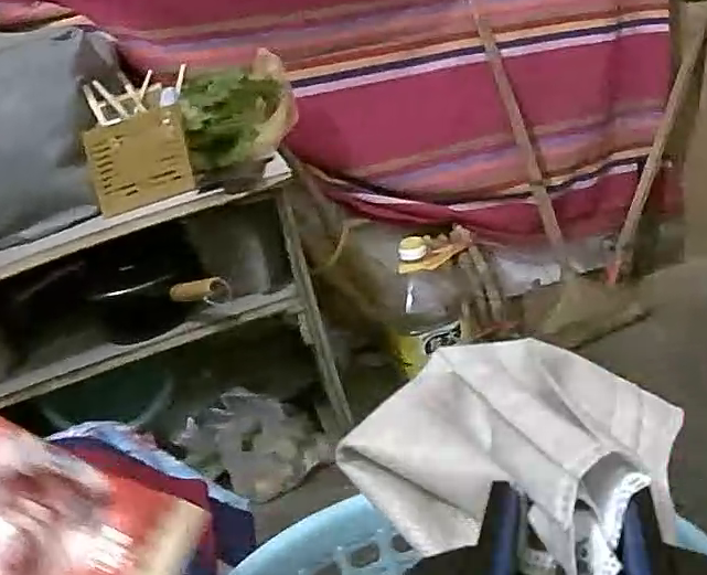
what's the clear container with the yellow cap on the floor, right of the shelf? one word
Bottle
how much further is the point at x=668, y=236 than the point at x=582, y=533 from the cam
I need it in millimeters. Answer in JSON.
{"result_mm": 1467}
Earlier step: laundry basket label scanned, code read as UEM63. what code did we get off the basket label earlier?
It was UEM63
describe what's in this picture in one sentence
A gripper holds a pale cloth over a light blue plastic basket in a cluttered room, with a shelf of kitchen items on the left and a striped pink cloth hanging at the back.
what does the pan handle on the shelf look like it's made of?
The handle looks like it's made of wood.
